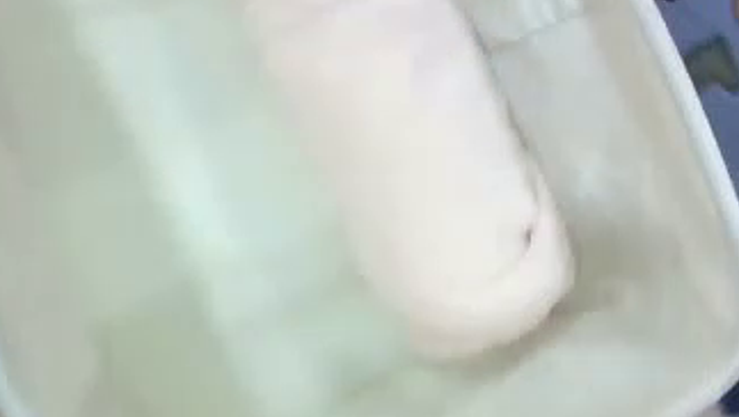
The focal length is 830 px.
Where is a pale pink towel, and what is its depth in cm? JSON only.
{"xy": [371, 51], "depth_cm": 26.2}
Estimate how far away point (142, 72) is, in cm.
32.2
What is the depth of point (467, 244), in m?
0.269
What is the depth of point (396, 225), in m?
0.272
